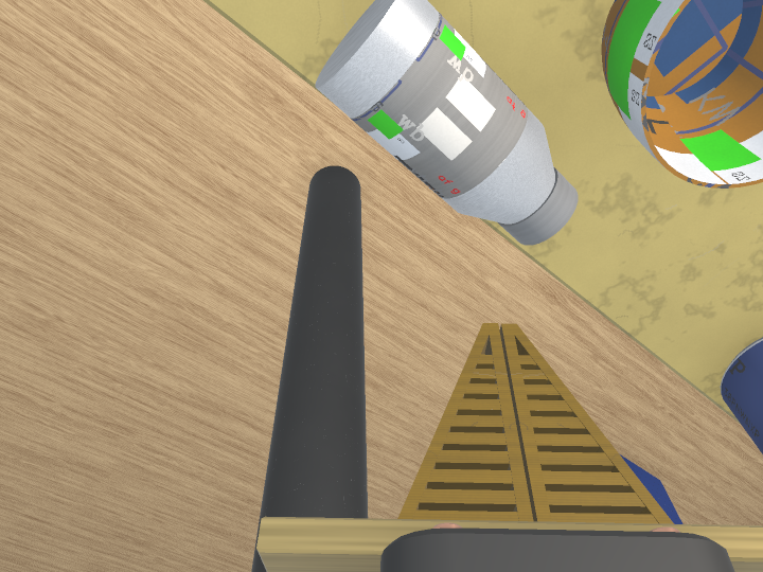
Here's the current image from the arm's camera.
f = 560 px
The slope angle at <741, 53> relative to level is 70 deg.
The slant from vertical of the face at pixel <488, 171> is 88 deg.
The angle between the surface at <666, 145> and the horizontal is 83 deg.
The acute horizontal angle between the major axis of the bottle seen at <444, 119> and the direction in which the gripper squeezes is 43 deg.
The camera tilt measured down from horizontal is 55 deg.
